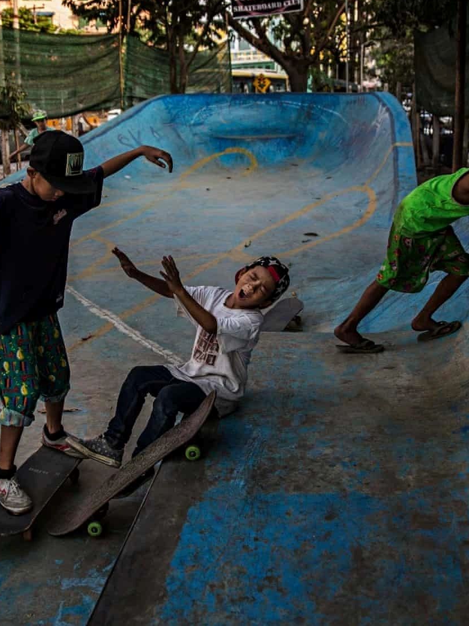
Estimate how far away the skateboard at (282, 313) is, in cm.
575.0
